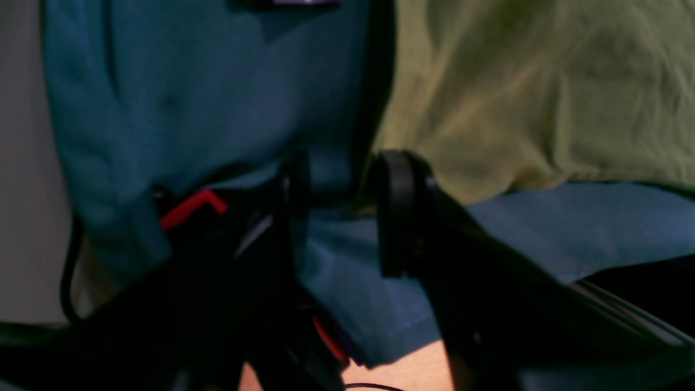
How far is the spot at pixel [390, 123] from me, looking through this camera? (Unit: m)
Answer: 0.119m or so.
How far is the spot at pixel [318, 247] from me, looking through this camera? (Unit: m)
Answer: 0.129m or so.
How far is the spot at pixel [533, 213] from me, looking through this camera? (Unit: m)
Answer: 0.161m or so.
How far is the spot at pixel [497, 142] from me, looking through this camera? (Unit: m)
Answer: 0.139m or so.
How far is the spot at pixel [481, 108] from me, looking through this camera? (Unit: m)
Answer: 0.134m or so.
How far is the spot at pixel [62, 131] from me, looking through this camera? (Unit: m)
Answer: 0.091m or so.
